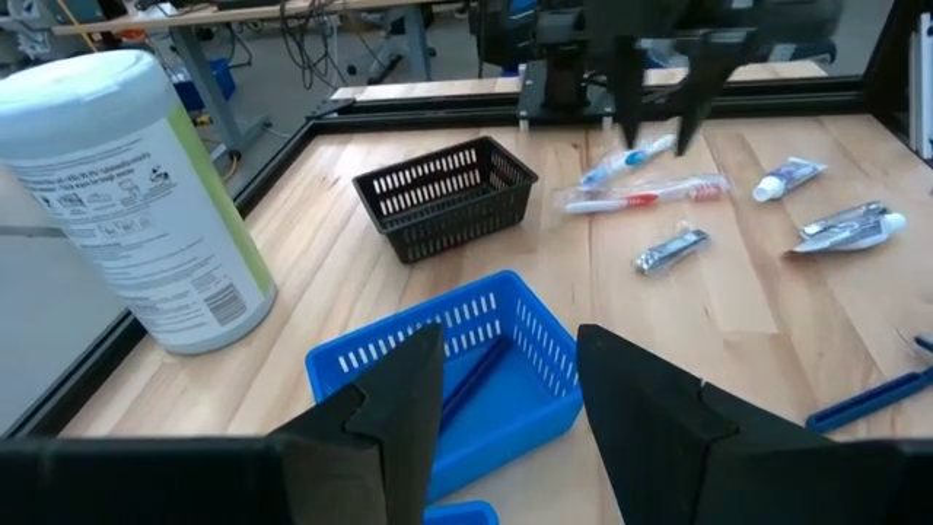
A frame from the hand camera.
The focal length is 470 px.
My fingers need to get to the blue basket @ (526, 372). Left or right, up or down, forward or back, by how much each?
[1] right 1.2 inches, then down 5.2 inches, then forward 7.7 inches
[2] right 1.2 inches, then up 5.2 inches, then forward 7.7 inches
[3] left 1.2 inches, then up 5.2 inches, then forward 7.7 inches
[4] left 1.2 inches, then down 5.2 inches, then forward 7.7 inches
[1]
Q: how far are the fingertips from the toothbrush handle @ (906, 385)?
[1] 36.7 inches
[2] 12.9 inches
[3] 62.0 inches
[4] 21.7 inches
[2]
